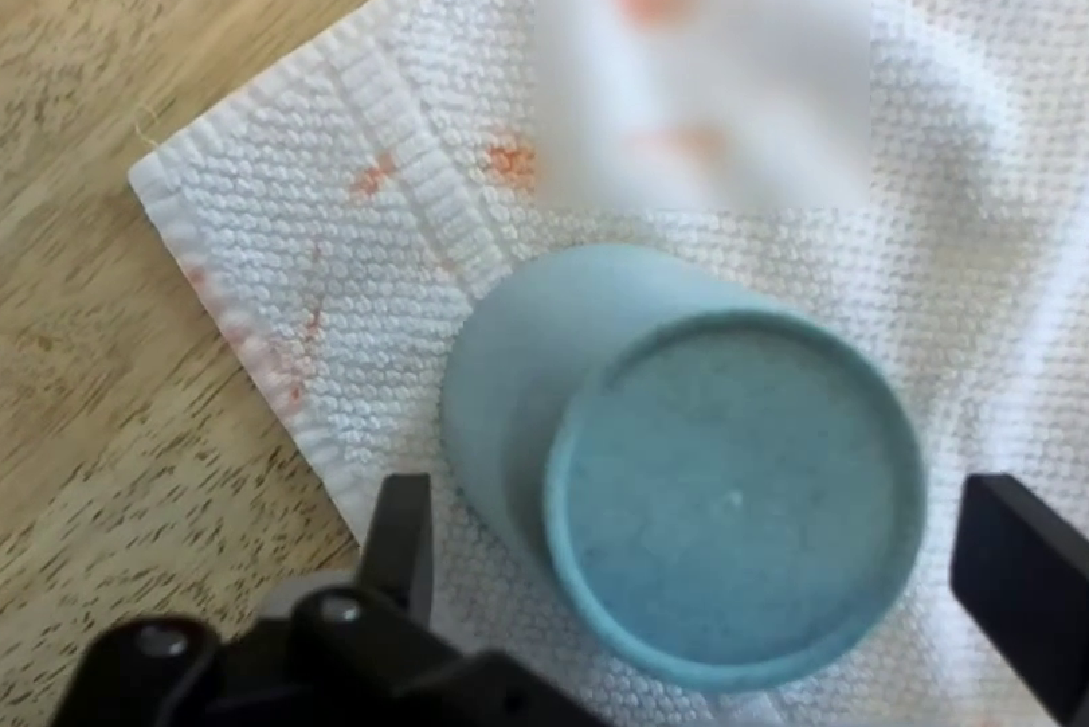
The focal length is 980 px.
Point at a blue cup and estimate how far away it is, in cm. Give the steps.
Location: (682, 441)
Edges: (559, 581), (815, 325)
Apparent span = √((815 − 559)² + (581 − 325)²) = 362 px
True span ≈ 4.9 cm
Depth = focal length × true span ÷ apparent span = 980 × 4.9 ÷ 362 = 13.3 cm
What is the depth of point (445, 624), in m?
0.27
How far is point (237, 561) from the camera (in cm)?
26.8
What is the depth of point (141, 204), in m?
0.26
